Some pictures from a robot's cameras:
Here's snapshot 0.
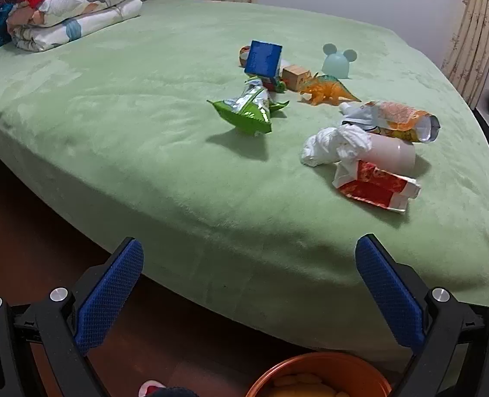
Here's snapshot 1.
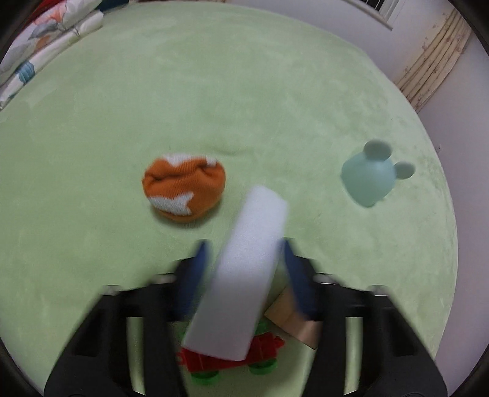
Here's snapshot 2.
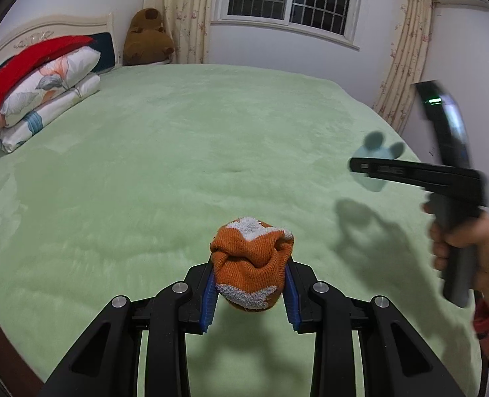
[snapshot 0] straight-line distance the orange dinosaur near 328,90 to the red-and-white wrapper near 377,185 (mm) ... 233
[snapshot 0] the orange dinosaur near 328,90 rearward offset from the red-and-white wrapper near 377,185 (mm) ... 164
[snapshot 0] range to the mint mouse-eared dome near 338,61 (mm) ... 503
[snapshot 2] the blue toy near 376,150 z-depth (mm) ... 214
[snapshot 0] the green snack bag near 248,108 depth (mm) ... 281
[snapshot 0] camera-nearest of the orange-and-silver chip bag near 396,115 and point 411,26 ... orange-and-silver chip bag near 396,115
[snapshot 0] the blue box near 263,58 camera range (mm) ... 347
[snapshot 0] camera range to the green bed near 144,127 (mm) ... 331
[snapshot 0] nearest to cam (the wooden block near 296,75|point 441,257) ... point 441,257
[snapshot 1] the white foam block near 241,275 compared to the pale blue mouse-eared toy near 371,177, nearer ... white foam block
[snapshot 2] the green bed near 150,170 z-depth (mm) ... 327
